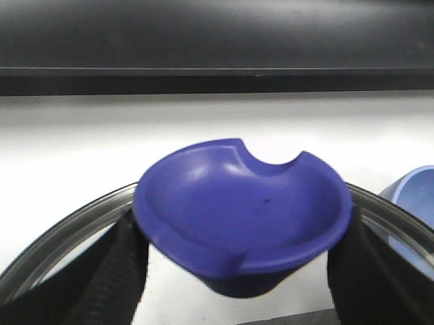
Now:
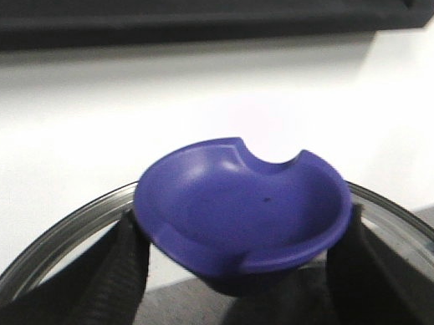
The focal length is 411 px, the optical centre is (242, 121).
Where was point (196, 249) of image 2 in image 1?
on the gripper
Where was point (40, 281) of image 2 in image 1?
moved
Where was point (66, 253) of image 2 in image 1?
moved
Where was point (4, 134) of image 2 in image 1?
[146, 160]
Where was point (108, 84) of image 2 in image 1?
[233, 122]
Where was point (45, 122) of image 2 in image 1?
hidden
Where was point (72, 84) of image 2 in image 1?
[204, 120]
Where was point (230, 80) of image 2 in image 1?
[341, 124]
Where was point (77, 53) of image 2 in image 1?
[212, 94]
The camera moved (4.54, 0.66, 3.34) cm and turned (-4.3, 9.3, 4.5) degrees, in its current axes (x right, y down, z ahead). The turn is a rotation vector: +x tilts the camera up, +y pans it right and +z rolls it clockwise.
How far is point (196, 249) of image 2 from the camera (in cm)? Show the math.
Match in image 1: it moves with the camera, so can't triangulate
Depth ≈ 9.7 cm
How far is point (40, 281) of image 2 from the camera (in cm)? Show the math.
Match in image 1: it moved, so can't triangulate
Depth ≈ 14.1 cm
